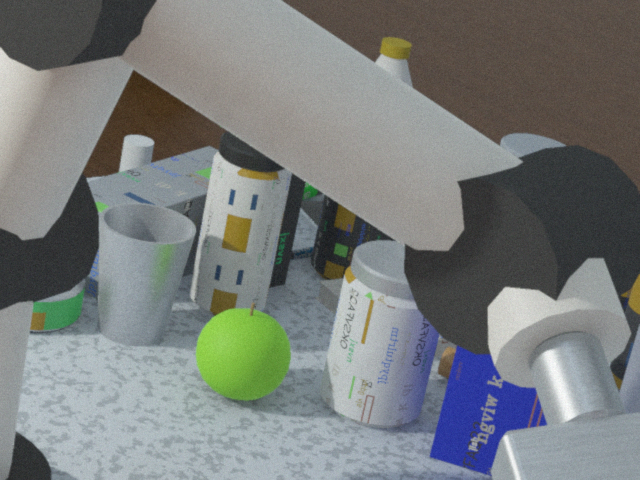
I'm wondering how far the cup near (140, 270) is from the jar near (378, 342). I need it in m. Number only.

0.19

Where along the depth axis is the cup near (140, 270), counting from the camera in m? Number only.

1.35

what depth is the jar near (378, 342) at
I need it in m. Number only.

1.30

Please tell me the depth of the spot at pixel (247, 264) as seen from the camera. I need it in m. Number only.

1.43

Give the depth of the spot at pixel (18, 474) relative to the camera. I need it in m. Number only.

1.12

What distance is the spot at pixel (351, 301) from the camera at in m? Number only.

1.31

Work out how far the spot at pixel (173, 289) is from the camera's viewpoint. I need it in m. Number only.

1.38

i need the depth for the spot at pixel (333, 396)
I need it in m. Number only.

1.34

